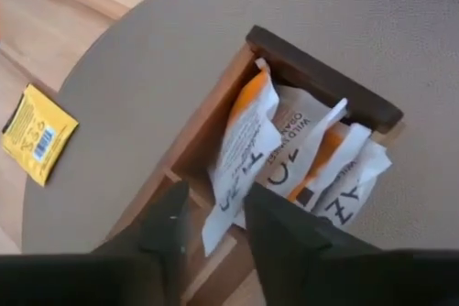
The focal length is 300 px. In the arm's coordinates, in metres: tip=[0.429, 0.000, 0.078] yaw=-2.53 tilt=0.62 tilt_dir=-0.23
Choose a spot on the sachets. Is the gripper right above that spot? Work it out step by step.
Sachets: pixel (285, 174)
Spot straight below the gripper: (226, 191)
Offset right in the picture: about 0.022 m
Offset up in the picture: about 0.007 m
Picture right, in the arm's axes = (cos(yaw), sin(yaw)) = (cos(-2.53), sin(-2.53)) = (-0.819, -0.574)
Picture up, in the arm's axes = (-sin(yaw), cos(yaw)) = (0.574, -0.819)
Move = offset right * picture right + offset up * picture up = 0.022 * (-0.819, -0.574) + 0.007 * (0.574, -0.819) = (-0.014, -0.018) m
Goal = tip + move = (0.429, 0.000) + (-0.014, -0.018) = (0.415, -0.018) m
Distance to move = sqrt((-0.014)^2 + (-0.018)^2) = 0.023 m
Lined up (within 0.02 m)? 0.023 >= 0.02, so no
